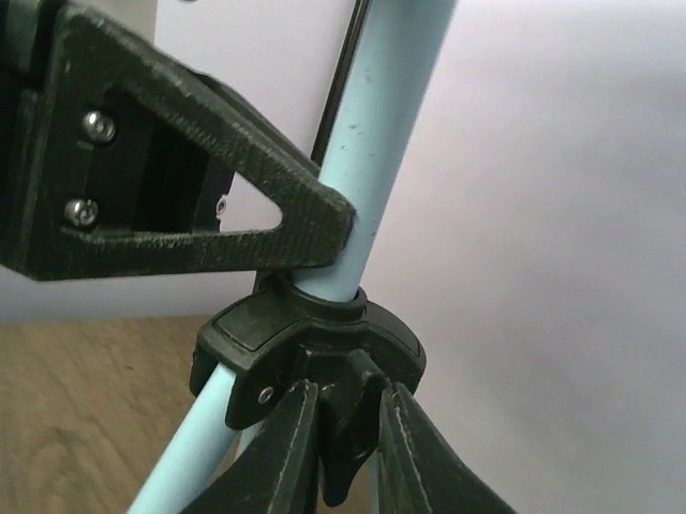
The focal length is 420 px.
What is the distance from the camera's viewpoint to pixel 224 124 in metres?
0.093

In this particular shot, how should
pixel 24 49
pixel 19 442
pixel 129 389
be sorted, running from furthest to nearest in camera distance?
pixel 129 389 → pixel 19 442 → pixel 24 49

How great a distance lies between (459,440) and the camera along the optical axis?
1.810ft

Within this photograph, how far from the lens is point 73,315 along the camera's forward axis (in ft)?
2.094

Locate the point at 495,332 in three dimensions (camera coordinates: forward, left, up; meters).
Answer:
(0.522, -0.194, -0.095)

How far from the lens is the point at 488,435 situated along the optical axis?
0.522m

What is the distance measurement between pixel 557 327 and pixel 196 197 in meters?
0.453

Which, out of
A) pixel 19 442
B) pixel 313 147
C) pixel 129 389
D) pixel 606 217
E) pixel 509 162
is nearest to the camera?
pixel 19 442

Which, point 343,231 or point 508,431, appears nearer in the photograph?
point 343,231

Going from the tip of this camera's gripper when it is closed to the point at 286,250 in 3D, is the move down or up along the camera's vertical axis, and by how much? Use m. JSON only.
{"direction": "up", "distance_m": 0.036}

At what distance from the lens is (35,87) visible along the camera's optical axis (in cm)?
9.1

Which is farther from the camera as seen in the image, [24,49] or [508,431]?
[508,431]

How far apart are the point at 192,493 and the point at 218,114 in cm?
8.4

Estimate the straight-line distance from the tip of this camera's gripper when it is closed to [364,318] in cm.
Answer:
2.4

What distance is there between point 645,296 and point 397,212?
339 mm

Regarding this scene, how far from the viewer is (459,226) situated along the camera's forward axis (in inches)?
22.32

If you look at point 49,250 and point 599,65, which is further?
point 599,65

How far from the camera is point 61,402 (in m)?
0.431

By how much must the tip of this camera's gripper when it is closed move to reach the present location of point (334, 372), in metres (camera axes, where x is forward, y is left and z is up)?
(0.005, 0.003, 0.007)

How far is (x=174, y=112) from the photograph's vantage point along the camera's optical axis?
92 millimetres

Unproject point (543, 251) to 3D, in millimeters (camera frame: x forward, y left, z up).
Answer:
(484, -236, 7)

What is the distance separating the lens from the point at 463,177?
0.566 m

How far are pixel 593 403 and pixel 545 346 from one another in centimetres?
7.3

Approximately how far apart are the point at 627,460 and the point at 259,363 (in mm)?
481

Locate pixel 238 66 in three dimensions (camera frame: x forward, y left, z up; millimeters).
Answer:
(639, 157, 292)

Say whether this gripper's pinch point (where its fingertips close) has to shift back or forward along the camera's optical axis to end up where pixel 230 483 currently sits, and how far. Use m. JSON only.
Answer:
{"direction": "back", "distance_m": 0.041}

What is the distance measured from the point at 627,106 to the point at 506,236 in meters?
0.182
